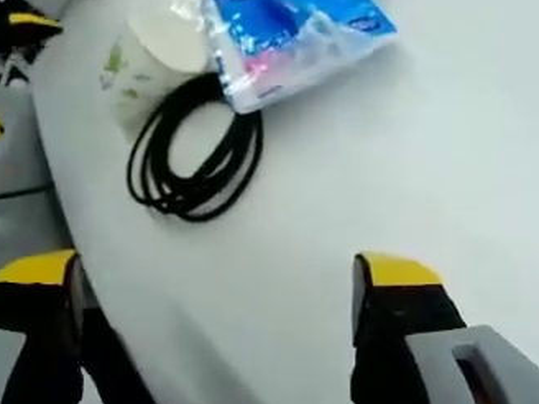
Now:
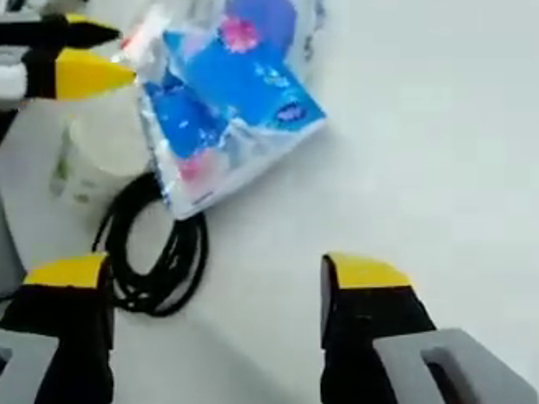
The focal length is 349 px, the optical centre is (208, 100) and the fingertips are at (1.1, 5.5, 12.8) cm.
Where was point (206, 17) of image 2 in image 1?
out of view
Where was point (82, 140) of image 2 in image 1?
[143, 31]
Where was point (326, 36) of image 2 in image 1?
out of view
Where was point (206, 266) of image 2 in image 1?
[257, 169]
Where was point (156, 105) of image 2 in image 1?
[223, 8]
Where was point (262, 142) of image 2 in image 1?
[338, 41]
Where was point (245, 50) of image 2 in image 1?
out of view
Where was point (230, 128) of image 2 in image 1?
[310, 22]
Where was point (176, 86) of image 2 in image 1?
out of view
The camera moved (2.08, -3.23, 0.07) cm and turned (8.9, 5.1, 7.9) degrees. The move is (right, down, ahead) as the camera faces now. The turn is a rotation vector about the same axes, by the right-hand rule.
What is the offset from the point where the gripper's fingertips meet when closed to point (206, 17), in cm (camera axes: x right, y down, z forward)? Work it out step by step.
Same point in image 1: out of view, so can't triangulate
Estimated depth ≈ 33.1 cm
Right of the camera ≈ -0.2 cm
Down from the camera ≈ -8.1 cm
Offset = (right, down, depth) - fingertips = (-0.2, -8.1, 33.1) - (1.1, 5.5, 12.8) = (-1.3, -13.6, 20.3) cm
Between the fingers? no
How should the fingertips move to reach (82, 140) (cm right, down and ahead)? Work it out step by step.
Same point in image 1: (143, 31)
Lens distortion: too large to triangulate
Estimated depth ≈ 23.8 cm
Right of the camera ≈ -9.0 cm
Down from the camera ≈ 2.9 cm
Offset = (right, down, depth) - fingertips = (-9.0, 2.9, 23.8) - (1.1, 5.5, 12.8) = (-10.1, -2.6, 11.0) cm
Between the fingers? no
